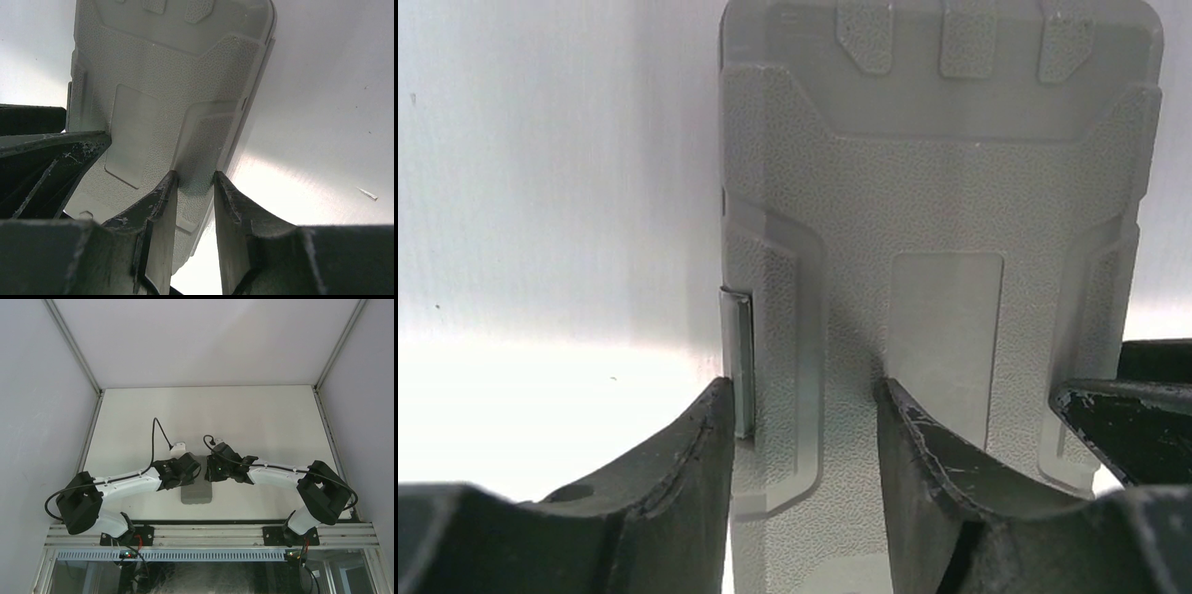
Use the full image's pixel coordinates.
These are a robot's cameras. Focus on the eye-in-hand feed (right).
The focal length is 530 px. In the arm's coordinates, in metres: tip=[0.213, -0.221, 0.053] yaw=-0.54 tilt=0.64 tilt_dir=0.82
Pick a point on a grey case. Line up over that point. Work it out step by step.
Grey case: at (948, 177)
Spot straight below the gripper: (807, 394)
Gap right in the picture: about 0.036 m
Gap up in the picture: about 0.058 m
Picture right, in the arm's axes = (cos(yaw), sin(yaw)) = (cos(-0.54), sin(-0.54)) = (0.858, -0.514)
Picture up, in the arm's axes = (-sin(yaw), cos(yaw)) = (0.514, 0.858)
Move = gap right * picture right + gap up * picture up = 0.036 * (0.858, -0.514) + 0.058 * (0.514, 0.858) = (0.061, 0.031) m
New position = tip + move = (0.213, -0.221) + (0.061, 0.031) = (0.274, -0.190) m
Distance to move = sqrt(0.061^2 + 0.031^2) = 0.068 m
Lined up to begin with (within 0.02 m)? 0.068 >= 0.02, so no
